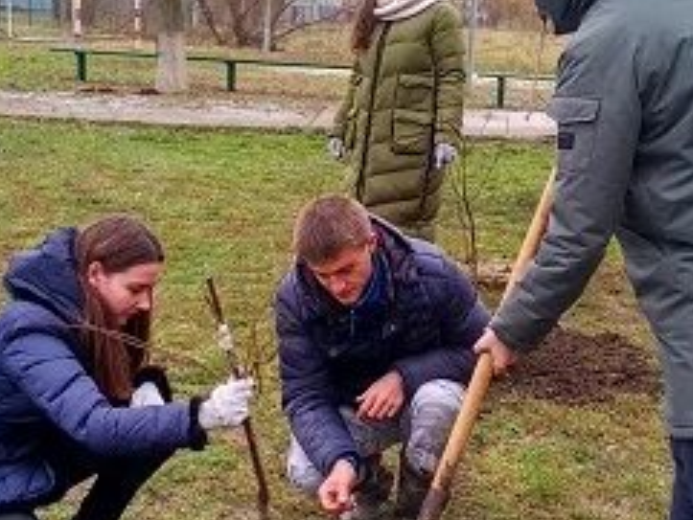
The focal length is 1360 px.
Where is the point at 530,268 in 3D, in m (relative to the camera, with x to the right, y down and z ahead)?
(0.36, 0.02, 2.63)

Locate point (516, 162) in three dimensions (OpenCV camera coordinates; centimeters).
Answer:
(149, -86, 1192)

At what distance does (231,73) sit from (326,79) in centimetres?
337

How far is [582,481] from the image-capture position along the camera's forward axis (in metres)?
4.15

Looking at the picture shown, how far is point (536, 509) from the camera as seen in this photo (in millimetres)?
3907

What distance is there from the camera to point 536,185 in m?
10.5

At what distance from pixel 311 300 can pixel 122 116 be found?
10829 mm

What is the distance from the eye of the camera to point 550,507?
3.93 m

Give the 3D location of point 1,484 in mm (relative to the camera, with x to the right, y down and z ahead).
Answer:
(-756, 492, 2997)

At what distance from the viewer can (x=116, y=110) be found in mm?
14452

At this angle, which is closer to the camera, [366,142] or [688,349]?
[688,349]

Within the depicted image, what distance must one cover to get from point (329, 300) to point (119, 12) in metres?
36.5

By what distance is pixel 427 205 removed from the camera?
531cm

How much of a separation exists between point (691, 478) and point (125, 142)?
31.7 ft

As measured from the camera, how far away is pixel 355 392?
3.60 m

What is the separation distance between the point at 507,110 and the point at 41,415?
14623 millimetres

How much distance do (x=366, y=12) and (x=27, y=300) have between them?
8.62 ft

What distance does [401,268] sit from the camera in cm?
336

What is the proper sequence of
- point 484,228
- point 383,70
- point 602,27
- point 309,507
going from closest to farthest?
point 602,27 < point 309,507 < point 383,70 < point 484,228

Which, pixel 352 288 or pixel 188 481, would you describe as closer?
pixel 352 288

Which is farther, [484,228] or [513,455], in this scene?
[484,228]

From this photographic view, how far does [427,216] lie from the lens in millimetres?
5324

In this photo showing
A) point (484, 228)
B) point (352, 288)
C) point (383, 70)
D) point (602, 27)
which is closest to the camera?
point (602, 27)
